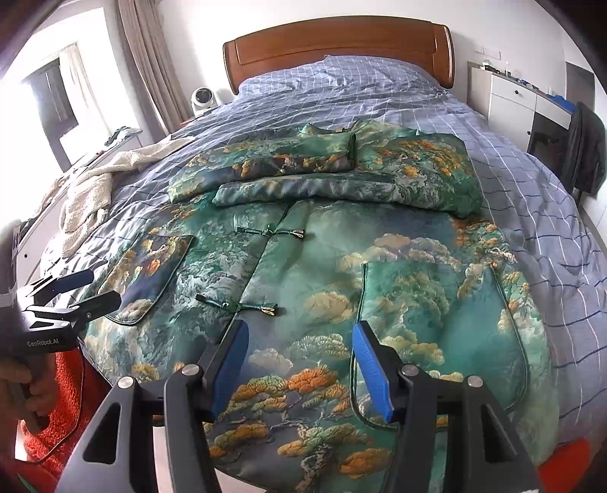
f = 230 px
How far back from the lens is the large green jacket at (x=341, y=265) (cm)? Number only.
20.3
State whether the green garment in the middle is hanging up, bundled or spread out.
It is spread out flat.
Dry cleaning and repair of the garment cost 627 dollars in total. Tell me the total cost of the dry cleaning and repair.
627 dollars
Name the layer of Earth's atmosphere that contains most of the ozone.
The stratosphere
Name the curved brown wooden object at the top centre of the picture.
A headboard
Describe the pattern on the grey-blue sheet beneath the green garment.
It has thin white lines crossing each other in a loose check.
